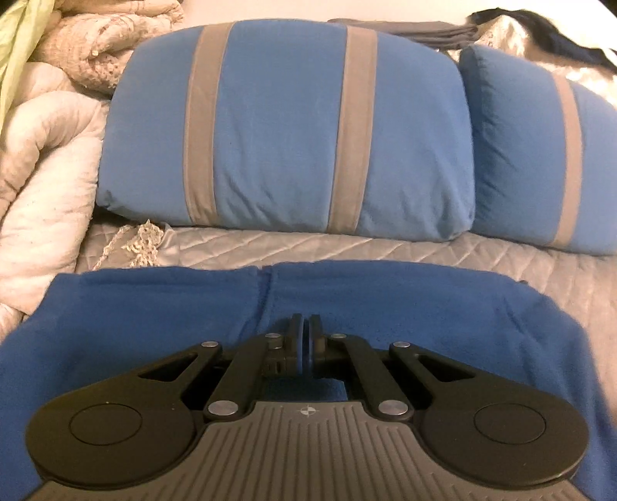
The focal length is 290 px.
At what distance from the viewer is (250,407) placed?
2.44 inches

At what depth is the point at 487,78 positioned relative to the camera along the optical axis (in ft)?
1.010

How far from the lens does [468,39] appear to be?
35.0 centimetres

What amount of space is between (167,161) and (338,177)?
231 mm

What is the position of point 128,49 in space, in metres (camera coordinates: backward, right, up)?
(-0.346, -0.334, 0.391)

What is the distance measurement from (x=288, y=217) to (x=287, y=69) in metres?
0.204

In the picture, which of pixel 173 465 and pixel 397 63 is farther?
pixel 397 63

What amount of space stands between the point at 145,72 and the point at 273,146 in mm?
246

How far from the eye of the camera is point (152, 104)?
1.046 ft

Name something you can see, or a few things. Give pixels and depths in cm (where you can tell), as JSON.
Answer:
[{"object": "lime-green cloth", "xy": [21, 34]}, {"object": "deep-blue fleece garment", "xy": [154, 308]}, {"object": "dark garment", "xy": [540, 23]}, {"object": "grey quilted bed cover", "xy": [385, 246], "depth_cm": 38.0}]

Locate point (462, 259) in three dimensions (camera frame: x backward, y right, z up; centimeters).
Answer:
(-34.6, 20.9, -0.2)

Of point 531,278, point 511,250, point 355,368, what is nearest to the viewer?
point 355,368

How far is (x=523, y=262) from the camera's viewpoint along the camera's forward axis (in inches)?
13.25

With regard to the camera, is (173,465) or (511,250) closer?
(173,465)

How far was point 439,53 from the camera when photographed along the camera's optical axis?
33.4 cm

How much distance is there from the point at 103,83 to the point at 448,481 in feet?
1.933

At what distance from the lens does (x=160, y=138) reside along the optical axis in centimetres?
33.1

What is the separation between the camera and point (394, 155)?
0.339m
